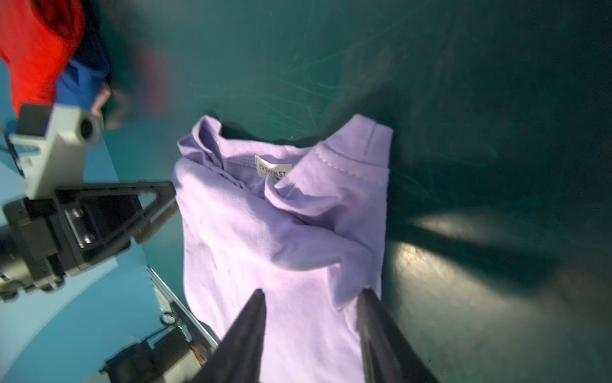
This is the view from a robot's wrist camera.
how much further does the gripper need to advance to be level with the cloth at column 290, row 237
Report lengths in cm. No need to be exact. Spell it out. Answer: Three centimetres
